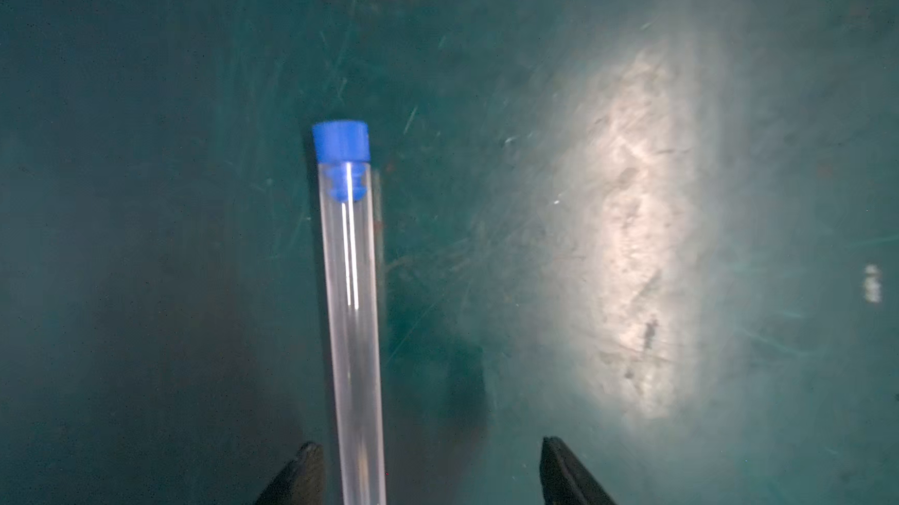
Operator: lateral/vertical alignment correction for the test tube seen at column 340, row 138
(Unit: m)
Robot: left by 0.025, up by 0.071
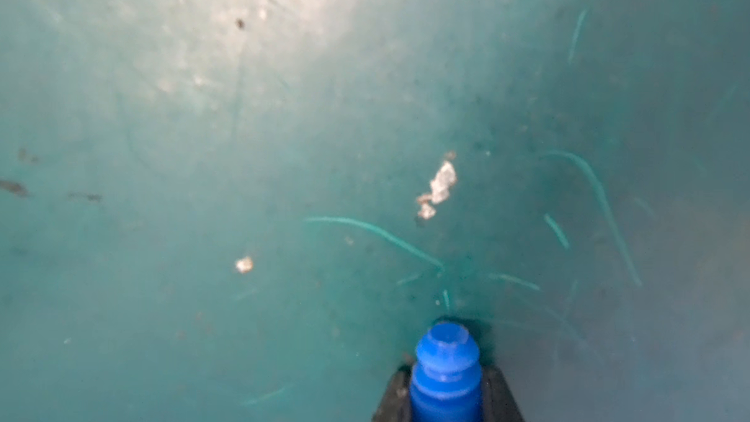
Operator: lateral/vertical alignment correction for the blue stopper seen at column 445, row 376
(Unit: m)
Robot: right by 0.002, up by 0.015
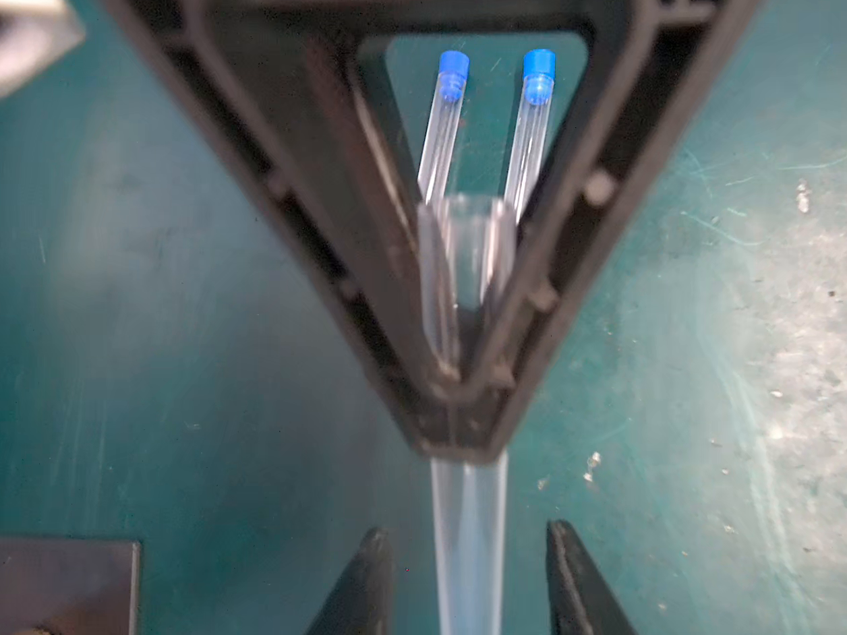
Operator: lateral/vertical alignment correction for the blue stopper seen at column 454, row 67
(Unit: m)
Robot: left by 0.006, up by 0.073
